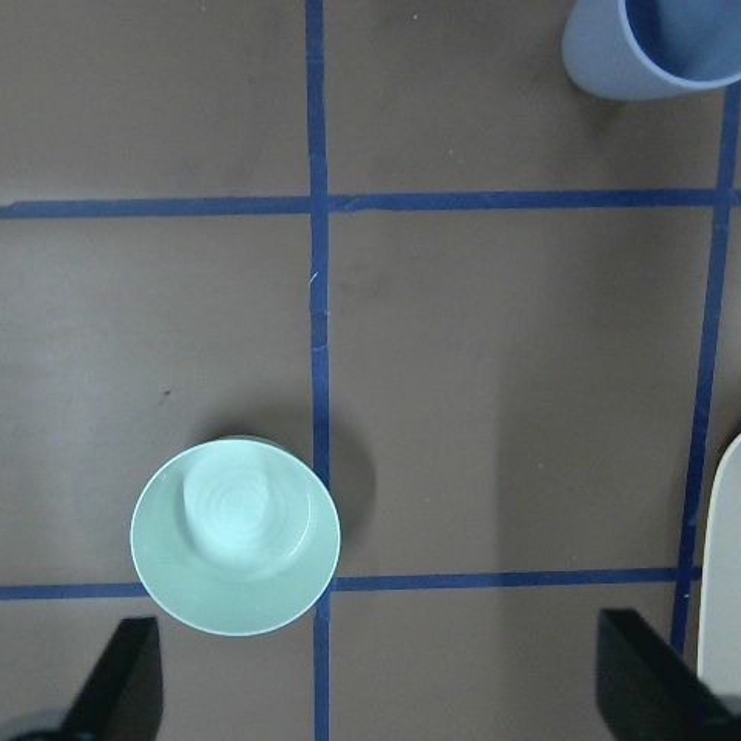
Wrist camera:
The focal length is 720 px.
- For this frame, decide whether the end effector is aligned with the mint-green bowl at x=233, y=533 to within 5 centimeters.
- No
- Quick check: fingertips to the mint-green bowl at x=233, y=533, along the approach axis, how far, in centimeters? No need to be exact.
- 29 centimeters
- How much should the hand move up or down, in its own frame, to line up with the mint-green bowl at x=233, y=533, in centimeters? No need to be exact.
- 8 centimeters down
